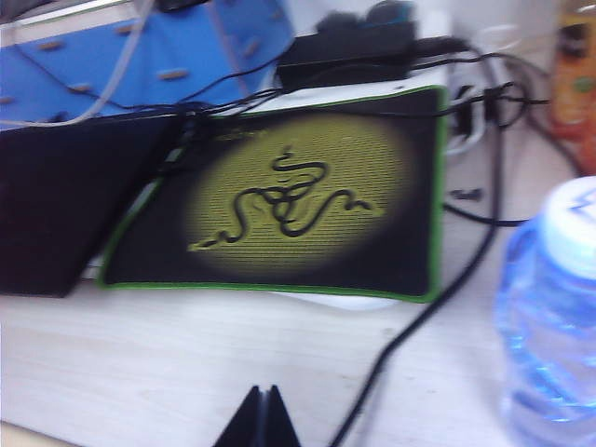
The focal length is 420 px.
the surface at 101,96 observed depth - 57.7 cm
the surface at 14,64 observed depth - 57.9 cm
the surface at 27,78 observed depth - 59.2 cm
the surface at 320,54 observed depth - 48.6 cm
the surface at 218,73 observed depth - 50.2 cm
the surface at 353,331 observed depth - 32.8 cm
